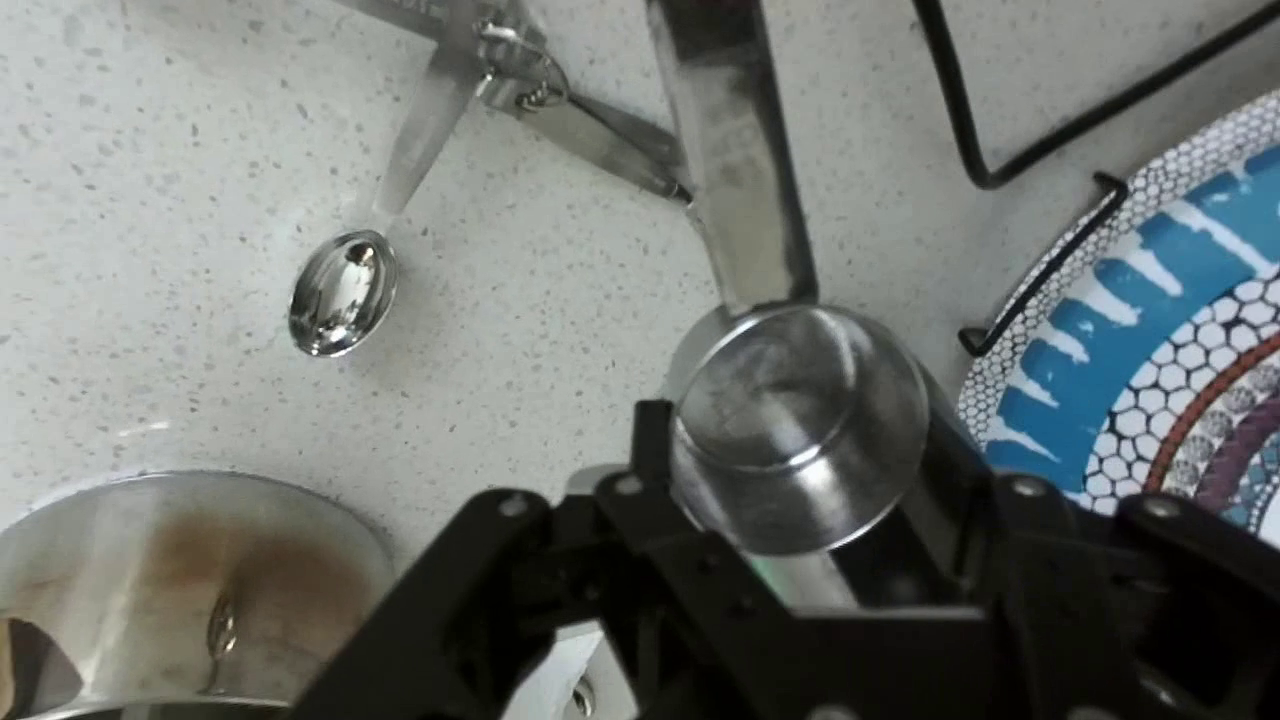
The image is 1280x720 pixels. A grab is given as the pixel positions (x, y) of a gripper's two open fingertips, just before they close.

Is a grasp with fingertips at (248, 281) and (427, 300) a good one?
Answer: Yes

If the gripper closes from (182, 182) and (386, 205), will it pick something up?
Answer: No

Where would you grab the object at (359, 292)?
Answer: [[259, 260], [420, 298]]

